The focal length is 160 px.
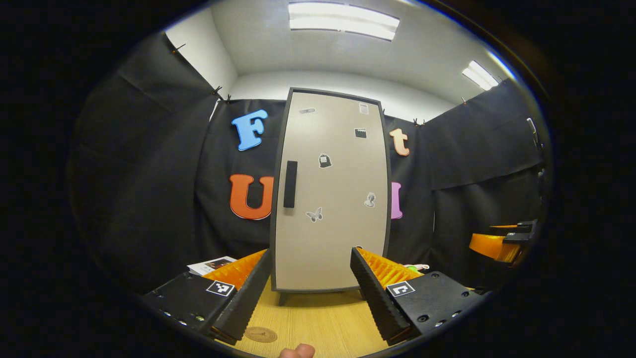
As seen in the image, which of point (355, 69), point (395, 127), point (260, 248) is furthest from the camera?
point (355, 69)

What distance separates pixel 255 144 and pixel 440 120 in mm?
1420

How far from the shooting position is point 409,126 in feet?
3.762

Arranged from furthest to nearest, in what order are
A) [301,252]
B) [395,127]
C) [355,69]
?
[355,69] > [395,127] > [301,252]

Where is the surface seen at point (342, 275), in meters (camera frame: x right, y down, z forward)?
(0.084, 0.351, 0.429)

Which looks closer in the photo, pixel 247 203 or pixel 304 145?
pixel 304 145

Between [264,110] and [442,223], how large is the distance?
5.390 feet

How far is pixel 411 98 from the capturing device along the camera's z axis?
1665 mm

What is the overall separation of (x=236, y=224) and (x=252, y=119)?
0.817 metres

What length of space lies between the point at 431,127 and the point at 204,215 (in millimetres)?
1828

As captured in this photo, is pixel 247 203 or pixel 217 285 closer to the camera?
pixel 217 285

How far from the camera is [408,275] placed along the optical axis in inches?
3.22

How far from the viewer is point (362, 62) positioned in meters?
1.473

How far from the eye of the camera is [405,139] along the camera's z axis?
1.100 meters

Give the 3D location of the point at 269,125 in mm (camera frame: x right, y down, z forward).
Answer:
(-326, -441, 1017)

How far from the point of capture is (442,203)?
88.5 cm

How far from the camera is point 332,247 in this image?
0.445 meters

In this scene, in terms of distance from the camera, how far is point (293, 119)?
508 millimetres

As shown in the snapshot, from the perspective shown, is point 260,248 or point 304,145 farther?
point 260,248

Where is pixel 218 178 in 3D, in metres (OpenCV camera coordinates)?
(-0.591, -0.013, 0.839)

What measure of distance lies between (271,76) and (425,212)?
2457mm

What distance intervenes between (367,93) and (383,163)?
5.512ft

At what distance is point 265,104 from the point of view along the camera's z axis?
1.072m
